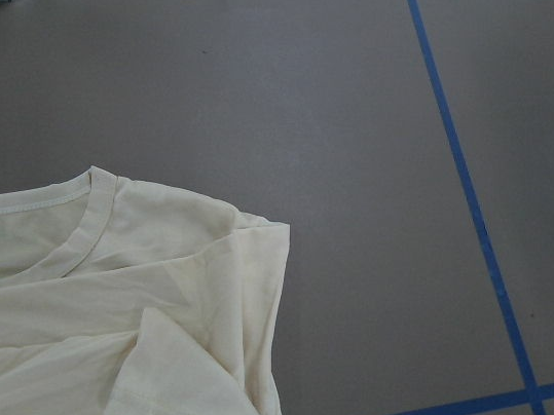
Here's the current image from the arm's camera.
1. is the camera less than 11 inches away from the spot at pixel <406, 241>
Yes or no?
no
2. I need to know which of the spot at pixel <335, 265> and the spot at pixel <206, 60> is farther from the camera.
the spot at pixel <206, 60>
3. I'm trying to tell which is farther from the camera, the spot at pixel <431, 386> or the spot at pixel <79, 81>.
the spot at pixel <79, 81>
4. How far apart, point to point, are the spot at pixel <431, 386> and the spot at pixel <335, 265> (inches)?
about 4.3 inches
